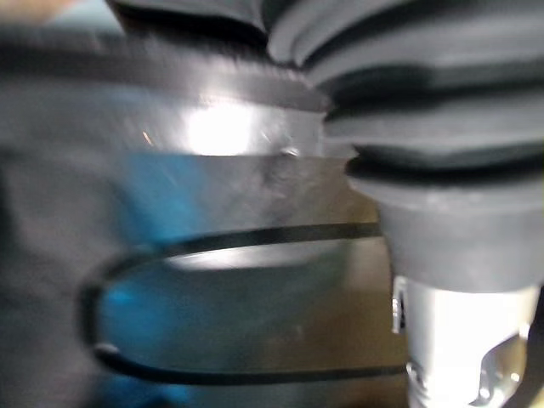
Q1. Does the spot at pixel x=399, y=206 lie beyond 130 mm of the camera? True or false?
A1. False

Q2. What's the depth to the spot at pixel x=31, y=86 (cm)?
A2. 7.5 cm

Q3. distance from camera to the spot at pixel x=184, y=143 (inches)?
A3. 3.8 in

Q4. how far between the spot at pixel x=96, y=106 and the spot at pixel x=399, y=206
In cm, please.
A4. 9.6 cm

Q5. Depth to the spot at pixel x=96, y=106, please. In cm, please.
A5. 8.3 cm

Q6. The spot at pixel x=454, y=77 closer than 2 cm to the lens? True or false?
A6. False

